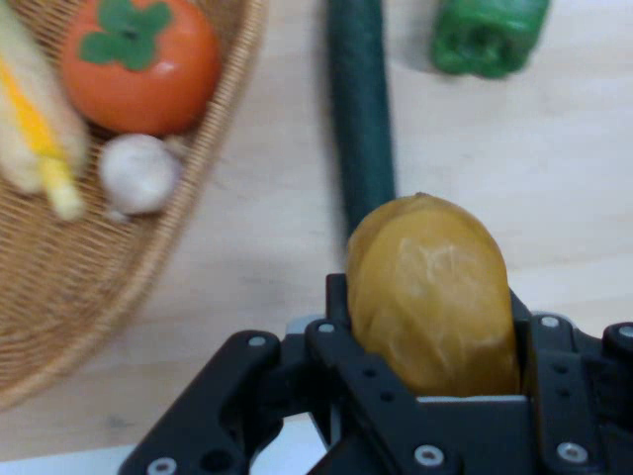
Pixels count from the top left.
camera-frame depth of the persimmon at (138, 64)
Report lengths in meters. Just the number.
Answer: 0.331
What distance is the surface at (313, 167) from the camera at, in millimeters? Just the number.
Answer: 382
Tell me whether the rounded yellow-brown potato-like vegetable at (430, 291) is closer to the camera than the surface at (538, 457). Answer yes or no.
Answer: no
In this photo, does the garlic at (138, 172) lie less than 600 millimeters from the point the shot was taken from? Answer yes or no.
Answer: yes
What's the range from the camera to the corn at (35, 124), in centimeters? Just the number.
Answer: 34.5
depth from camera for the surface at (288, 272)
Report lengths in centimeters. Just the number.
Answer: 36.3
